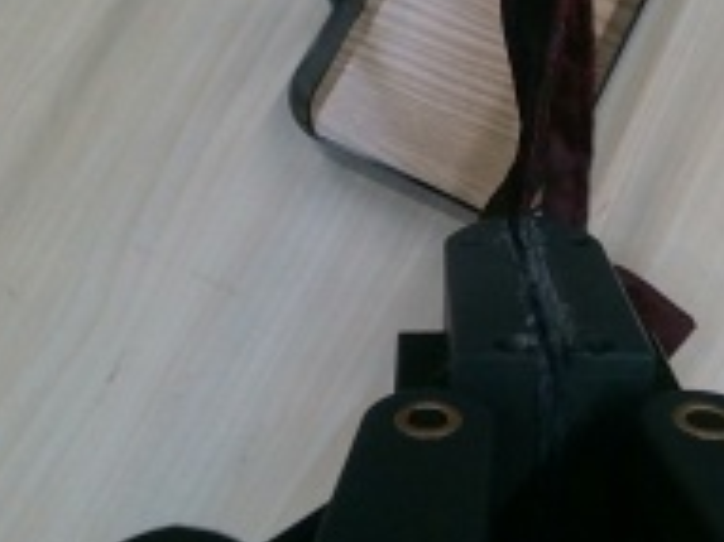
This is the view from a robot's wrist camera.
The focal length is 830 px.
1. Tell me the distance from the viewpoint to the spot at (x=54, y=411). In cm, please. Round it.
31 centimeters
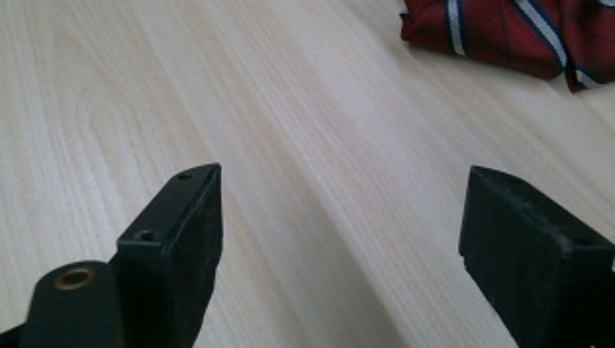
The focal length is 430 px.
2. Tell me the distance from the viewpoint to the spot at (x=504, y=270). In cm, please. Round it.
8 centimeters
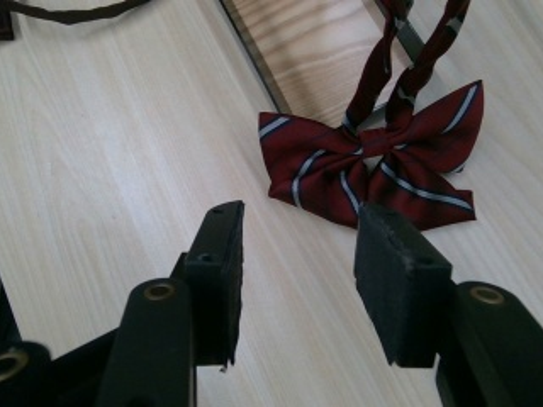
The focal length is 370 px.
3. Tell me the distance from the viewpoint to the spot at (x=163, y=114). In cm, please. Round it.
27 centimeters
